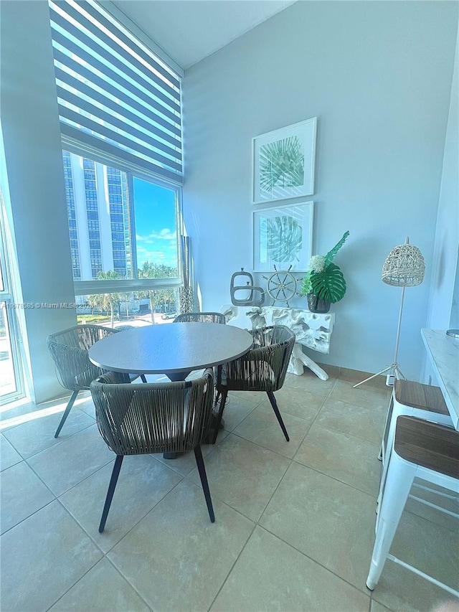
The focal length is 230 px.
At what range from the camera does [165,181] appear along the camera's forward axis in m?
3.29

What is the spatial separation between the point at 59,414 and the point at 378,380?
9.73 ft

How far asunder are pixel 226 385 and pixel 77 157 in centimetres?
273

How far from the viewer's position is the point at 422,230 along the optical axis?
2066mm

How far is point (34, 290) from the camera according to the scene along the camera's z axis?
78.2 inches

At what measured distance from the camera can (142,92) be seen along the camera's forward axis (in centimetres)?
291

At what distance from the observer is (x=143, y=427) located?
98cm

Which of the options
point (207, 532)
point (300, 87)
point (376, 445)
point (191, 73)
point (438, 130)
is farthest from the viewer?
point (191, 73)

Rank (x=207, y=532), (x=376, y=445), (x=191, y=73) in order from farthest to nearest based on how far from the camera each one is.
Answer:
(x=191, y=73) > (x=376, y=445) > (x=207, y=532)

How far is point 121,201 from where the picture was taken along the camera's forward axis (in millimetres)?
2842

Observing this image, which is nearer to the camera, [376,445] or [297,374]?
[376,445]

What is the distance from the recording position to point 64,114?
2.23 meters

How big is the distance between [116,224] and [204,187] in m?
1.31

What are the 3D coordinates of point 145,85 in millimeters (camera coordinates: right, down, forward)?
(-1059, -2777, 2934)

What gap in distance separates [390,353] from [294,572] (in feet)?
6.65

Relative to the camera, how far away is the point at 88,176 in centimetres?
252

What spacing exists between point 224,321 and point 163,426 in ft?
4.48

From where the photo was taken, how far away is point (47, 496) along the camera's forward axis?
3.99 feet

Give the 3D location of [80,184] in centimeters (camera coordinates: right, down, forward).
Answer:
(-156, -127, 245)

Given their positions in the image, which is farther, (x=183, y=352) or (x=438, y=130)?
(x=438, y=130)

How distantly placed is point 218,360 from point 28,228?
6.53 ft

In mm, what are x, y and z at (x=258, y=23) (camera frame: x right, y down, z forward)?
(331, -3219, 2658)

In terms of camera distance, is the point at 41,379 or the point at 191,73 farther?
the point at 191,73
